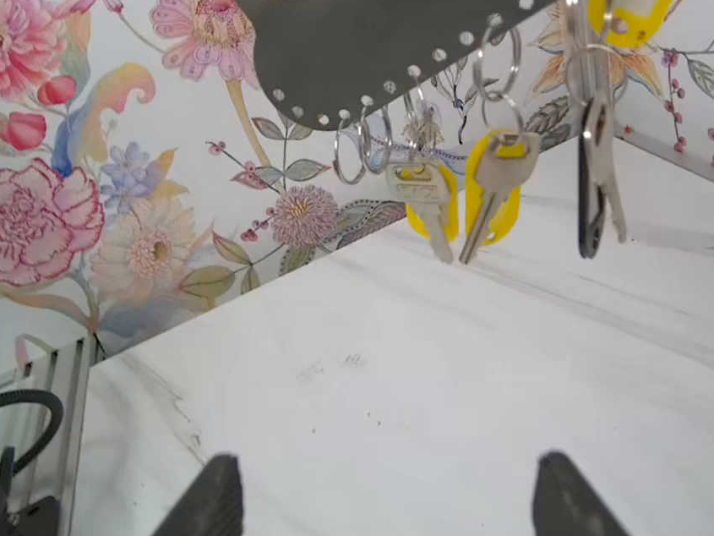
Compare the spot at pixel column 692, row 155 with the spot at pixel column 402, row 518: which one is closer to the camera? the spot at pixel column 402, row 518
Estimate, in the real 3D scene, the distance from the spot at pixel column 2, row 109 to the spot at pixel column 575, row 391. 60.5 centimetres
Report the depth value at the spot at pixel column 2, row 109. 58.4 centimetres
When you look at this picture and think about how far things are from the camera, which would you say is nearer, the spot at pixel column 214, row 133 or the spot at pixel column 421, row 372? the spot at pixel column 421, row 372
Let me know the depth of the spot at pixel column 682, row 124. 68.2 centimetres
